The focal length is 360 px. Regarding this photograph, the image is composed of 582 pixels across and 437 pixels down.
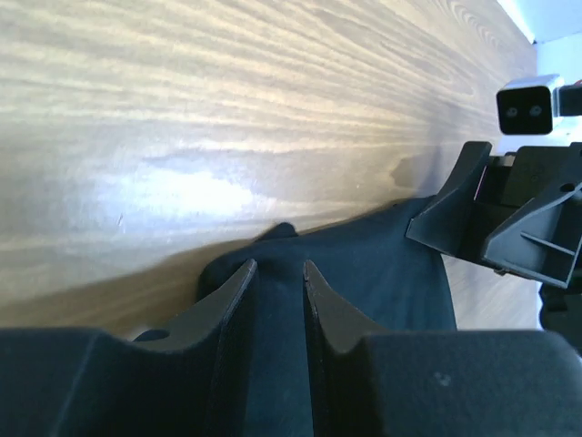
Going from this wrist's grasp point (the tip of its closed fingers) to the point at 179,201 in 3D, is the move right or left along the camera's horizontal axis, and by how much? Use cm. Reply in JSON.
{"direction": "left", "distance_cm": 4.2}

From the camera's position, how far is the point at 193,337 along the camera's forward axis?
0.234 ft

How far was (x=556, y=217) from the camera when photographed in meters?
0.239

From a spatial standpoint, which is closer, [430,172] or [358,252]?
[358,252]

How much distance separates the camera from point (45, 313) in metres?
0.117

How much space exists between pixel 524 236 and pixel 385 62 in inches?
6.16

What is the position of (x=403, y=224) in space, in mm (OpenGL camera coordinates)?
(80, -1, -257)

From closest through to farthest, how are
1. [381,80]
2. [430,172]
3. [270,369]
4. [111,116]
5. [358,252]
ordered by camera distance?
[111,116] → [270,369] → [358,252] → [381,80] → [430,172]

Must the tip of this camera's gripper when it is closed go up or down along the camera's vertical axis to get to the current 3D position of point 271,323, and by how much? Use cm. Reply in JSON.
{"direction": "down", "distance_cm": 3.1}

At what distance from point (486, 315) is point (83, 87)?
493mm

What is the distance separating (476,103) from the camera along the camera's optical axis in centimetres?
41.6

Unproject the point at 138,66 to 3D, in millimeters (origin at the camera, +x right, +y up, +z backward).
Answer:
(-60, 61, -137)

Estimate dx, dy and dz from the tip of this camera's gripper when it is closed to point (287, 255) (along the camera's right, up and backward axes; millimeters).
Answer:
(4, 2, -34)

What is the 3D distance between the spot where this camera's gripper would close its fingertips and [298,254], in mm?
40

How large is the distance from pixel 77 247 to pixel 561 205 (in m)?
0.285

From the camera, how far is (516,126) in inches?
11.98

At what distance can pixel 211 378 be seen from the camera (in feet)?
0.226

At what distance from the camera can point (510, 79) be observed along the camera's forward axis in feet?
1.717

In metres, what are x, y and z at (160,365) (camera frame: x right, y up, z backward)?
(-0.017, -0.018, -0.046)

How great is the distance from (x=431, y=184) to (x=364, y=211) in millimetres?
114

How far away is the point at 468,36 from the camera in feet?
1.291

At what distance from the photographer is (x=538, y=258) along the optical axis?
0.233 m

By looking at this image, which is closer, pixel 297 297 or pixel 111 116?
pixel 111 116

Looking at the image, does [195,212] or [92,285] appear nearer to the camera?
[92,285]

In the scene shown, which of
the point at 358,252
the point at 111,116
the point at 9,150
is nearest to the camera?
the point at 9,150

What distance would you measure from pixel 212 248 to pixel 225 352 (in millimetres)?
85
